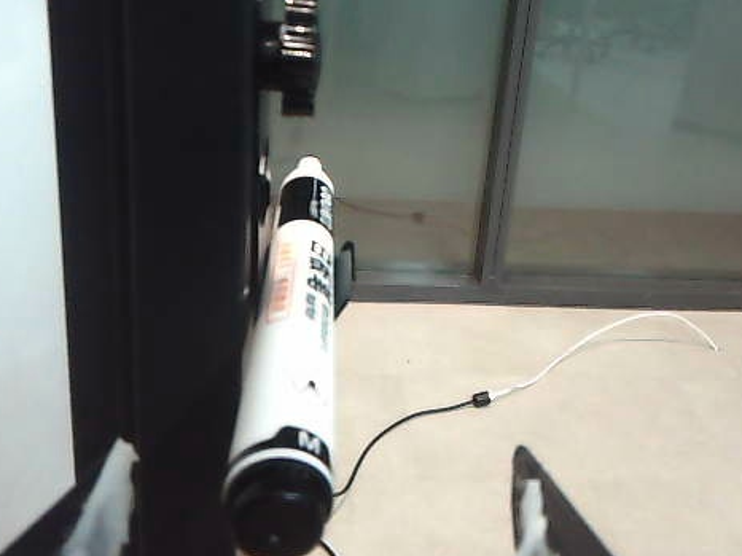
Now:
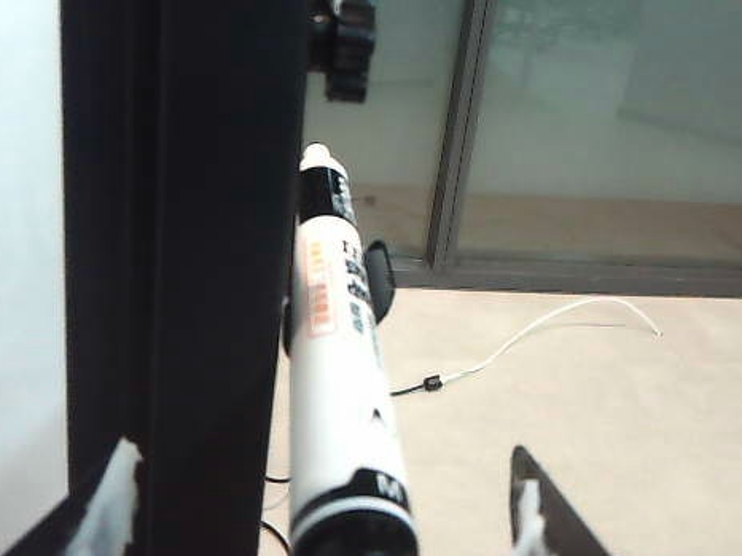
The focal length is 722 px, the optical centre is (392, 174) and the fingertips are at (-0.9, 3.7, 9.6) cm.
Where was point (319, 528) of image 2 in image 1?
[245, 473]
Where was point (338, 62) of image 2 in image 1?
[287, 82]
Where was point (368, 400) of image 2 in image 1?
[306, 373]
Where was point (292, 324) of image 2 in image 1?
[258, 314]
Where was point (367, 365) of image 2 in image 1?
[311, 346]
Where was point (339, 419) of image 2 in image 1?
[276, 388]
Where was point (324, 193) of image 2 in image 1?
[304, 200]
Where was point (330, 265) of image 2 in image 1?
[296, 262]
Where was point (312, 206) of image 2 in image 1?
[291, 212]
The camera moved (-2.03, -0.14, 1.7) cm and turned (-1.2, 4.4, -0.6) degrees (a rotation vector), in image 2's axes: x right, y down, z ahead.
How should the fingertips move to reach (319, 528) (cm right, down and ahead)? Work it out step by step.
Match in image 1: (245, 473)
Lens distortion: small
With the camera's turn undone = (245, 473) rotated by (1.2, -4.4, 0.6) degrees = (185, 459)
Parallax in x = 185 - 319 = -134 px
Pixels from centre = 185 - 392 = -207 px
Depth = (focal length * move right - pixels from centre * move ahead) / parallax = (722 * (-2.03) - (-207) * 1.7) / (-134) = (-1465.66 - (-351.9)) / (-134) = -1113.76 / (-134) = 8.3 cm
Right of the camera = (x - centre x) * depth / focal length = (319 - 392) * 8.3 / 722 = -0.8 cm
Down from the camera = (y - centre y) * depth / focal length = (528 - 174) * 8.3 / 722 = 4.1 cm
From the fingertips = (right, down, depth) - fingertips = (-0.8, 4.1, 8.3) - (-0.9, 3.7, 9.6) = (0.1, 0.4, -1.3) cm
Between the fingers? yes
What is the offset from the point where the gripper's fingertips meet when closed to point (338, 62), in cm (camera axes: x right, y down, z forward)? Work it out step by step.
Match in image 1: (287, 82)
Lens distortion: small
With the camera's turn undone = (287, 82) rotated by (1.2, -4.4, 0.6) degrees = (230, 64)
Parallax in x = 230 - 338 = -108 px
Pixels from centre = 230 - 392 = -162 px
Depth = (focal length * move right - pixels from centre * move ahead) / parallax = (722 * (-2.03) - (-162) * 1.7) / (-108) = (-1465.66 - (-275.4)) / (-108) = -1190.26 / (-108) = 11.0 cm
Right of the camera = (x - centre x) * depth / focal length = (338 - 392) * 11.0 / 722 = -0.8 cm
Down from the camera = (y - centre y) * depth / focal length = (62 - 174) * 11.0 / 722 = -1.7 cm
From the fingertips = (right, down, depth) - fingertips = (-0.8, -1.7, 11.0) - (-0.9, 3.7, 9.6) = (0.1, -5.4, 1.4) cm
Between the fingers? no
